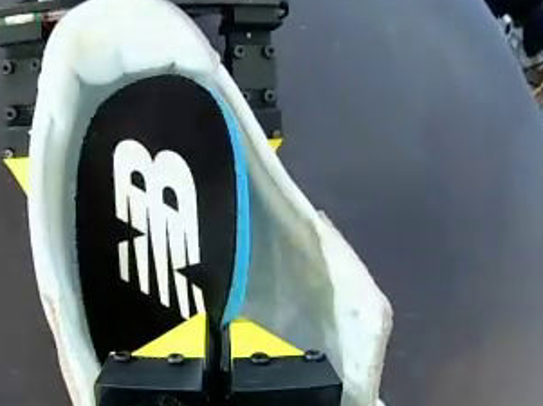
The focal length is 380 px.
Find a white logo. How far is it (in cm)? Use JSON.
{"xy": [170, 228], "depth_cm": 11.7}
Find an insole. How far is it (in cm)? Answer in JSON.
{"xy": [161, 179], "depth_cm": 11.9}
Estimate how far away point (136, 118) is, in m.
0.120
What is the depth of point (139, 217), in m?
0.119
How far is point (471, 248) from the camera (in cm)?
22.1
